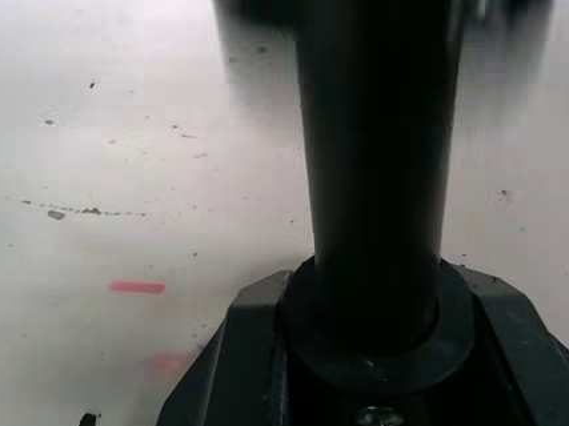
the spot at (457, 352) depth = 0.068 m.
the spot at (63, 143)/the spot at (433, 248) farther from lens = The spot at (63, 143).
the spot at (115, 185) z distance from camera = 0.138 m.
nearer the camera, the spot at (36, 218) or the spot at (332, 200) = The spot at (332, 200).
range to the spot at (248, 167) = 0.140 m.
